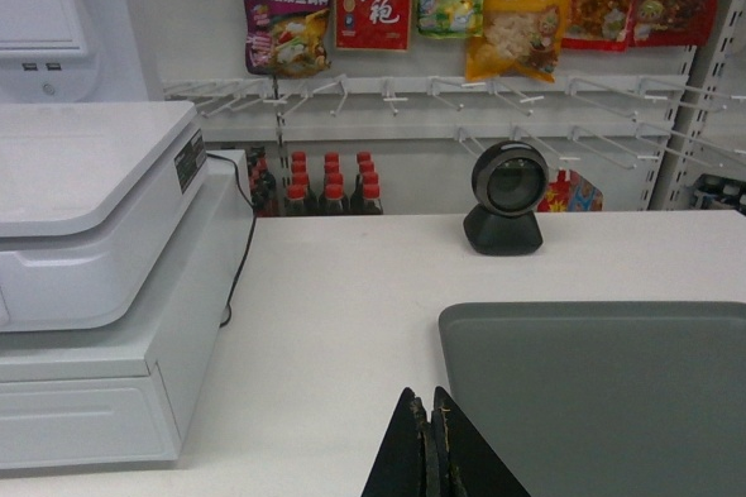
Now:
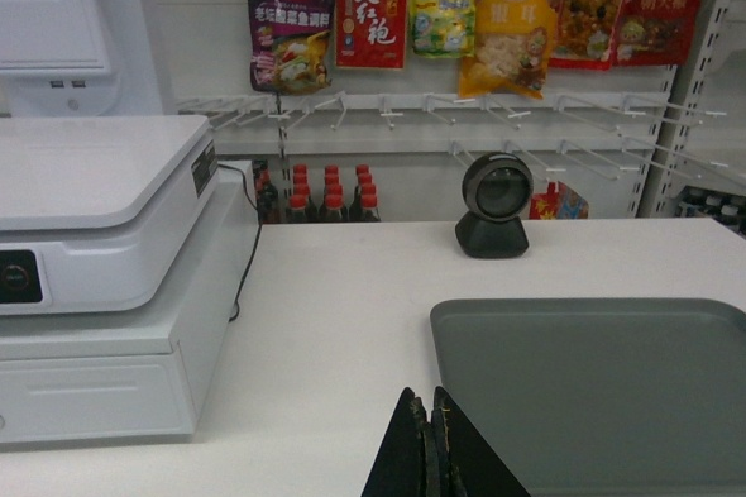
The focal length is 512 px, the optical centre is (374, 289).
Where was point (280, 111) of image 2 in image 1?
[277, 96]
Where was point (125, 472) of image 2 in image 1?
out of view
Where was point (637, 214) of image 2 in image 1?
[651, 203]
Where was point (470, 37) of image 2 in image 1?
[479, 16]
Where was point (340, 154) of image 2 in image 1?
[341, 141]
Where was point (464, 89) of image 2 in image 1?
[471, 71]
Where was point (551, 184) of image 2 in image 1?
[562, 171]
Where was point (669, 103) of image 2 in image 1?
[687, 86]
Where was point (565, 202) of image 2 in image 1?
[577, 192]
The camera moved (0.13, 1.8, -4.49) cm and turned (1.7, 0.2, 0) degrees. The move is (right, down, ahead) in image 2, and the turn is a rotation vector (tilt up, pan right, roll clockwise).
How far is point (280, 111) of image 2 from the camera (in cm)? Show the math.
In image 1: (277, 96)
Lens distortion: small
With the camera's turn undone = (277, 96) rotated by (-1.7, -0.2, 0) degrees = (276, 113)
Disparity in x = 276 − 280 = -4 px, too small to triangulate
Depth ≈ 111.6 cm
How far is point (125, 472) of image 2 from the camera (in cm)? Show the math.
In image 1: out of view, so can't triangulate
Depth ≈ 38.6 cm
